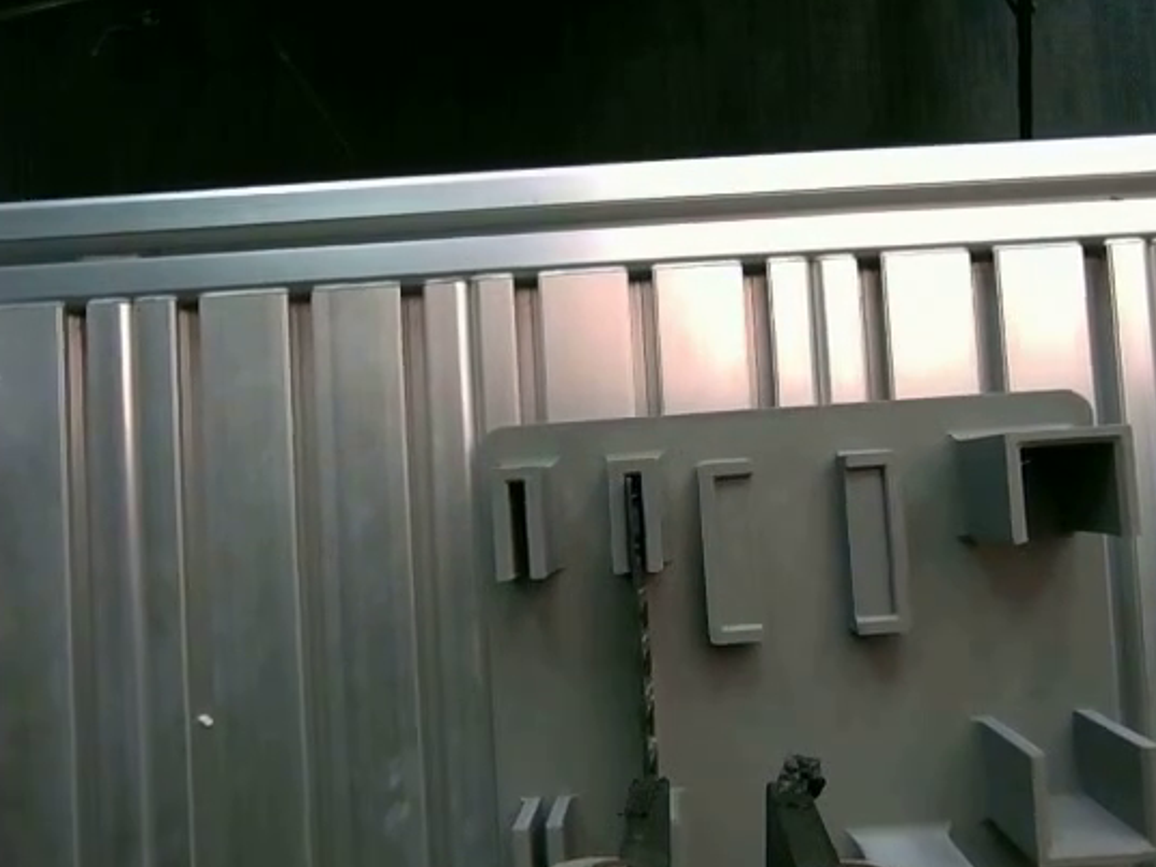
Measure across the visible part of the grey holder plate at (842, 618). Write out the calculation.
Physical size: about 20.7 cm
Opposite edges: (496, 697), (1112, 654)
Size in the image = sqrt((1112 - 496)^2 + (697 - 654)^2) = 617 px
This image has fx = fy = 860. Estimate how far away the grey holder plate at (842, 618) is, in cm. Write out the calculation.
Depth = focal length * physical size / size in the image = 860 * 20.7 / 617 = 28.9 cm
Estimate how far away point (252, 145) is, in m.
1.121
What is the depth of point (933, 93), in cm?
113.3
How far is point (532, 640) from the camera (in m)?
0.285
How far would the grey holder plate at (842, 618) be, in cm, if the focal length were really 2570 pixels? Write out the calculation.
Depth = focal length * physical size / size in the image = 2570 * 20.7 / 617 = 86.2 cm
